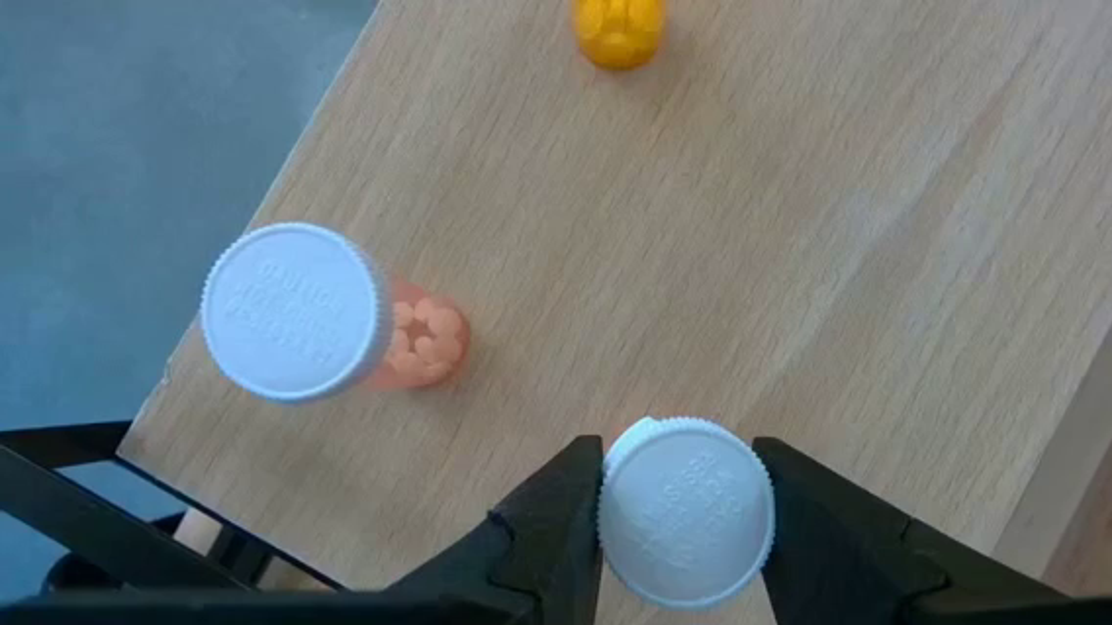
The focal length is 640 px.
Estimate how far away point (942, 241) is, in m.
0.148
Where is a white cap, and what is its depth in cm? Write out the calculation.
Pixel: (684, 512)
Endpoints: (686, 418), (686, 608)
Size in pixels = 608 - 418 = 190 px
Physical size: about 2.6 cm
Distance from the camera = focal length * physical size / size in pixels = 640 * 2.6 / 190 = 8.8 cm
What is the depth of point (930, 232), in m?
0.148
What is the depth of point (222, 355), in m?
0.090
